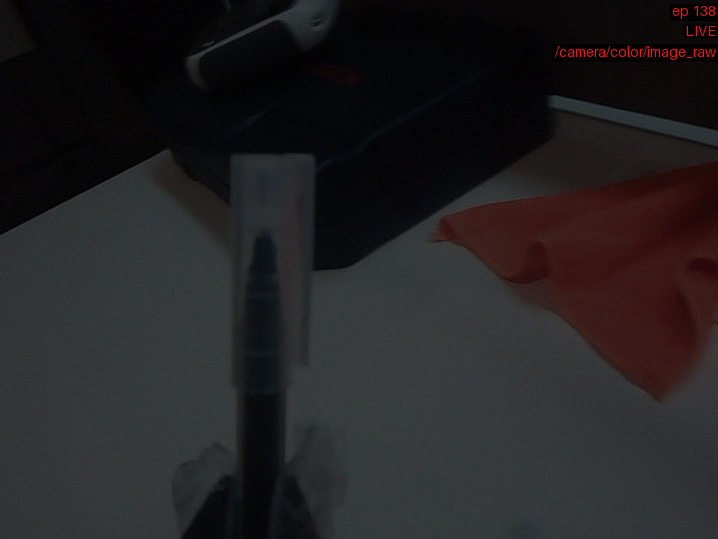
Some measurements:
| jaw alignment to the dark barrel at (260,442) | right: 0 mm / up: 8 mm |
